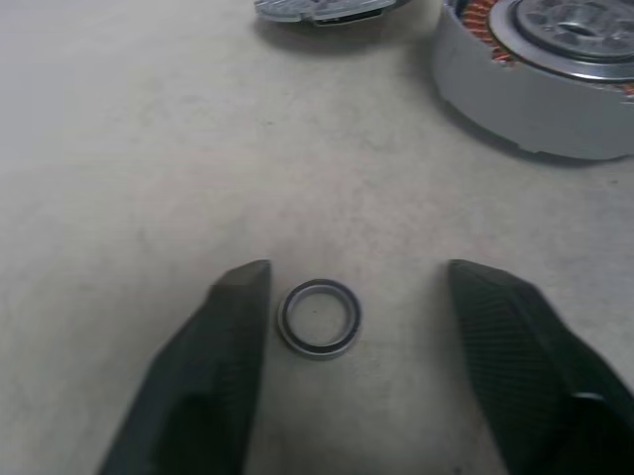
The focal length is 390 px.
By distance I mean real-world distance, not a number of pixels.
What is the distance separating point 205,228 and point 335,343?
0.162 feet

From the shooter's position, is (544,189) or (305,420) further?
(544,189)

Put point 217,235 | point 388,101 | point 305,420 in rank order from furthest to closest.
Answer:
point 388,101
point 217,235
point 305,420

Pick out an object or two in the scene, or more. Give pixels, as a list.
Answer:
- tiny thin ring (319, 319)
- lid (323, 9)
- motor housing (539, 68)

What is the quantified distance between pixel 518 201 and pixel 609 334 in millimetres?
41

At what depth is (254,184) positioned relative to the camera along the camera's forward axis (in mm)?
121

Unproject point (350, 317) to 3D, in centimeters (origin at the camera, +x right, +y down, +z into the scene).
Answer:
(0.8, 1.9, 9.6)

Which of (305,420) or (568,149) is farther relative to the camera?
(568,149)

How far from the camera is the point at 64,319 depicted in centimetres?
9.8

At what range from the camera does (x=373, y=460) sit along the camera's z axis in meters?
0.08

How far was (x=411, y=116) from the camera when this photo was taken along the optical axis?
0.14 metres

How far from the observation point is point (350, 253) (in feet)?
0.35

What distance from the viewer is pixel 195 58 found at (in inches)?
6.29

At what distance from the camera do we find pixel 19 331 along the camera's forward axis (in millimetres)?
96

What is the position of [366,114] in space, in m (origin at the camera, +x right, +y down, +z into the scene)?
(0.017, -0.044, 0.138)

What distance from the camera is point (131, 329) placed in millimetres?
96

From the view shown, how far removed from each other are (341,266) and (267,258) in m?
0.02
